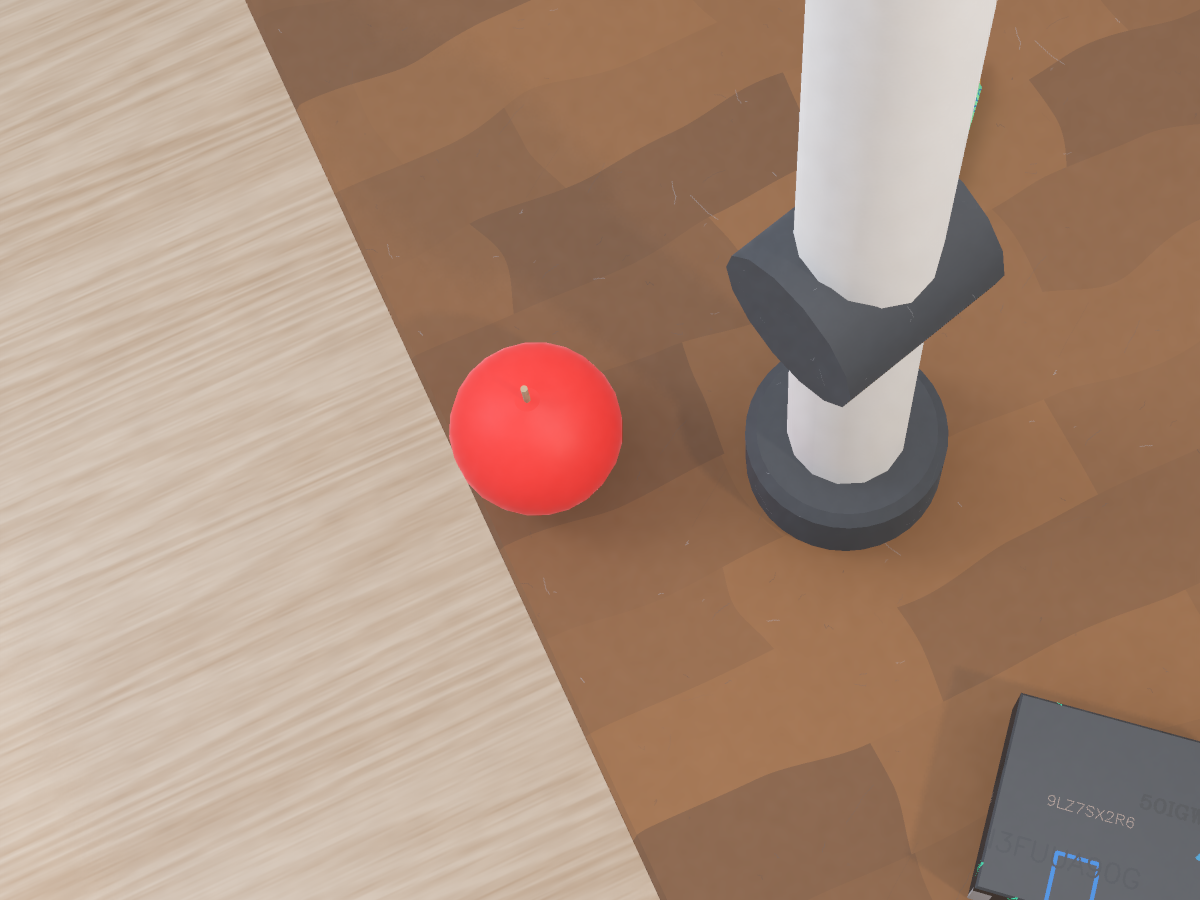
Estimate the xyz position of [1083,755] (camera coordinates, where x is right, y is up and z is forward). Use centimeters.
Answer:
(16.4, -10.4, 66.6)

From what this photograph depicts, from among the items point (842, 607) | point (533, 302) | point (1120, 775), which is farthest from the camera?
point (533, 302)

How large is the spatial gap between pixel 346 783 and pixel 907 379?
85.0cm

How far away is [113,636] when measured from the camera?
4.711 feet

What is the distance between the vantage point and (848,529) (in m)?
0.697

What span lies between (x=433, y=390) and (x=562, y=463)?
89 millimetres

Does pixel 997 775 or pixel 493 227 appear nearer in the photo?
pixel 997 775

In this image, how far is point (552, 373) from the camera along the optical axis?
2.288 feet

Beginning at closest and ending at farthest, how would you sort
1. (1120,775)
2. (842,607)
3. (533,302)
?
(1120,775) < (842,607) < (533,302)

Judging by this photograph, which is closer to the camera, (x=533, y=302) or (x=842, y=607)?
(x=842, y=607)

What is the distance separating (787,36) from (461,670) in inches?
27.92

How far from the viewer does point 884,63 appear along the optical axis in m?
0.432

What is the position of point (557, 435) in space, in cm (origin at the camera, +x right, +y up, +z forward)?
(-1.5, 0.5, 69.1)

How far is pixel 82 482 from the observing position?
1.480 m

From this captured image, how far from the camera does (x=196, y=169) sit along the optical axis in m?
1.566

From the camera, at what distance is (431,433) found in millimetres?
1472

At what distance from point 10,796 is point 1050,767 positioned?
943 mm

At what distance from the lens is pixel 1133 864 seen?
0.652m

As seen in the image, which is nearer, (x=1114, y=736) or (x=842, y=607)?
(x=1114, y=736)

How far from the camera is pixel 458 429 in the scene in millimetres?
704

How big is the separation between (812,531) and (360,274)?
0.872m

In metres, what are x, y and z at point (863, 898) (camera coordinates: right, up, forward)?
(0.091, -0.156, 0.681)

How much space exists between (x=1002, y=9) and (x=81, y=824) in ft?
2.984
